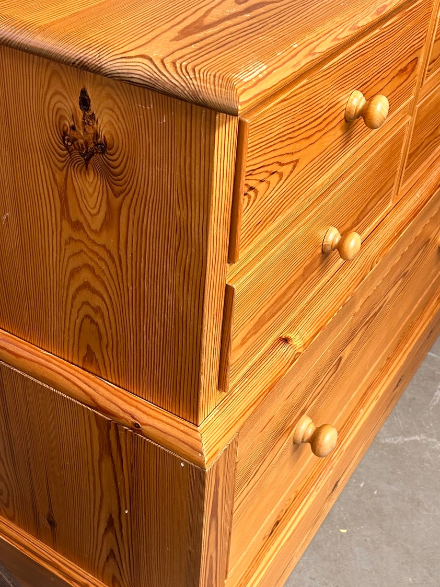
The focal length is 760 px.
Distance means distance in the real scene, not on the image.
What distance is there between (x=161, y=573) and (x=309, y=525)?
435 mm

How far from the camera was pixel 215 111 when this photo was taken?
636 mm

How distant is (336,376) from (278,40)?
72 cm

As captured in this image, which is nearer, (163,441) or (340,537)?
(163,441)

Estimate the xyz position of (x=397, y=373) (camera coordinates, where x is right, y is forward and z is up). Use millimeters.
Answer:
(379, 1637, -172)

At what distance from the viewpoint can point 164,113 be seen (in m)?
0.68

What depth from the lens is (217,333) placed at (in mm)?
816

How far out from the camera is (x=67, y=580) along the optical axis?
118 centimetres

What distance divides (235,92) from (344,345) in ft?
2.35

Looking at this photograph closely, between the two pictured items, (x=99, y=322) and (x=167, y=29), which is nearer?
(x=167, y=29)

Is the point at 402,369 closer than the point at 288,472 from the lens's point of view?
No

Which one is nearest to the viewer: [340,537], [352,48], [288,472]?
[352,48]

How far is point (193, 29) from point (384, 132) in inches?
17.9

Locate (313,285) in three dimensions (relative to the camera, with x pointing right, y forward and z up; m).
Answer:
(0.12, 1.02, 0.01)

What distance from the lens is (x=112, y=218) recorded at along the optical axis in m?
0.78

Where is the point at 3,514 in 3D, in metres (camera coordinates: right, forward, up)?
(-0.36, 1.24, -0.36)

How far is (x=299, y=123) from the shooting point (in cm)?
79

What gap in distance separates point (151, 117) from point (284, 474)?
70 centimetres

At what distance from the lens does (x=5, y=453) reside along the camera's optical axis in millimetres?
1126

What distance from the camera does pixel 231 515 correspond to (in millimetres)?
1023

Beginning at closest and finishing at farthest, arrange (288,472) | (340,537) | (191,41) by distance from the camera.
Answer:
(191,41)
(288,472)
(340,537)

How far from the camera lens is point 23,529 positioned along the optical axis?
1220mm

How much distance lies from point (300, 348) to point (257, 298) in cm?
17
